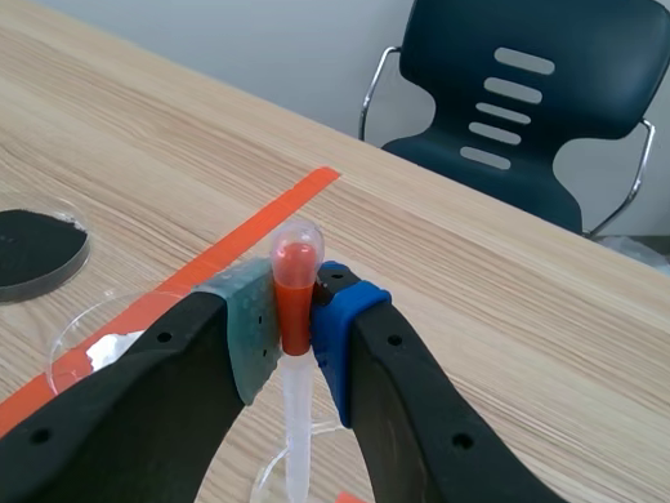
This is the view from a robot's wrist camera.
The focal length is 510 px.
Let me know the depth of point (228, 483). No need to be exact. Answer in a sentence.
It's about 9 inches away.
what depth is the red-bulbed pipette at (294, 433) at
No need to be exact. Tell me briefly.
5 inches from the camera.
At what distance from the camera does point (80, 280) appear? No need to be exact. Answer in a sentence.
I'd say 12 inches.
